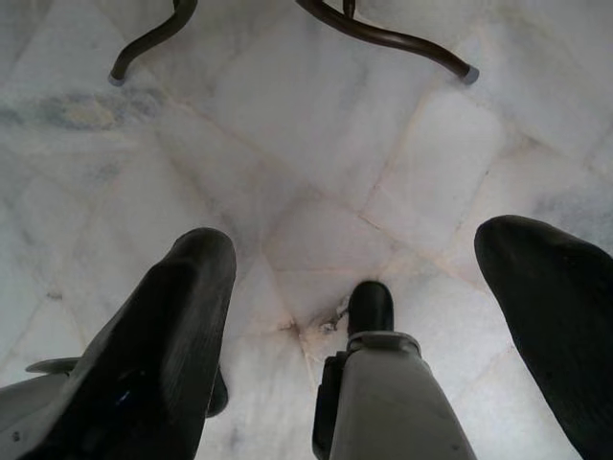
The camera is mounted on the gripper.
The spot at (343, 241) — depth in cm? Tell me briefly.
Approximately 64.4 centimeters.
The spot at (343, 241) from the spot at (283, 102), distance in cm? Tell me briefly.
Straight line: 26.3 centimeters.
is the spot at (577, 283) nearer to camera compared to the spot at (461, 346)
yes
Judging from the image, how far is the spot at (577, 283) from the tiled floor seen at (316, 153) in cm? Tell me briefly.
I'd say 60.7 centimeters.
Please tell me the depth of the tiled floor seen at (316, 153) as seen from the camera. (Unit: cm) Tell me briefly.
The camera is 65.7 centimeters from the tiled floor seen at (316, 153).
